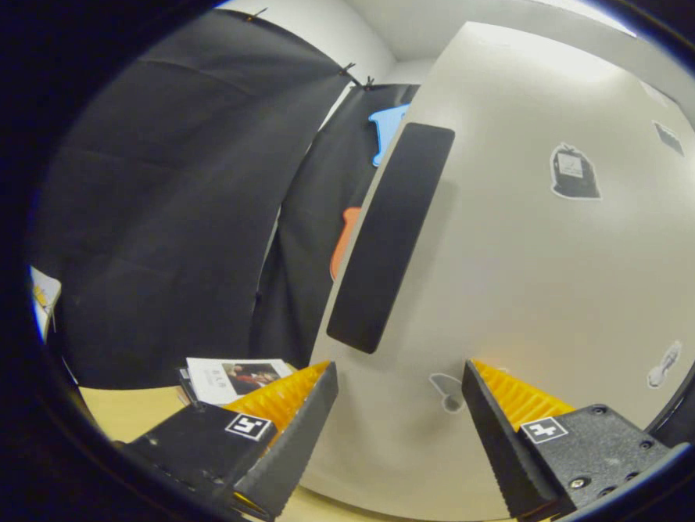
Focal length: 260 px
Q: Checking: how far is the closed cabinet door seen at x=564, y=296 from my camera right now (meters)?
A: 0.114m
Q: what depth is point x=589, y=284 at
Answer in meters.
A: 0.106m
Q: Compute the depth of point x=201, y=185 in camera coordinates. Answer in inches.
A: 25.3in
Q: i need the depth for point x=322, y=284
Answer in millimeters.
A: 779mm
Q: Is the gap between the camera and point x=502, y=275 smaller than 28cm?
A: Yes
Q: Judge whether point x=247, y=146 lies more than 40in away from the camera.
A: No
